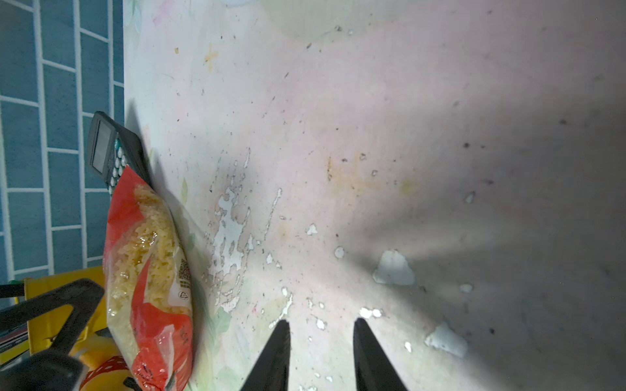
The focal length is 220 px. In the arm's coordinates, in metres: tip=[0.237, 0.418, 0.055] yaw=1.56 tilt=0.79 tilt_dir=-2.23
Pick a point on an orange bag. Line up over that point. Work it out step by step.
Orange bag: at (144, 264)
Where the gripper would land: (359, 298)
Gap right in the image ≈ -0.216 m
Gap up in the image ≈ -0.007 m (as if seen from straight overhead; perspective puts the point's pixel above the landing spot)
Image right, in the arm's axes = (cos(yaw), sin(yaw)) = (cos(1.56), sin(1.56)) = (0.011, 1.000)
Image up, in the arm's axes = (-sin(yaw), cos(yaw)) = (-1.000, 0.011)
Move = gap right × image right + gap up × image up = -0.216 × (0.011, 1.000) + (-0.007) × (-1.000, 0.011) = (0.005, -0.216) m
Target = tip + move = (0.237, 0.418) + (0.005, -0.216) = (0.242, 0.202) m
Distance to move = √(0.005² + (-0.216)²) = 0.216 m
Lined up before moving (within 0.02 m)? 0.216 ≥ 0.02, so no
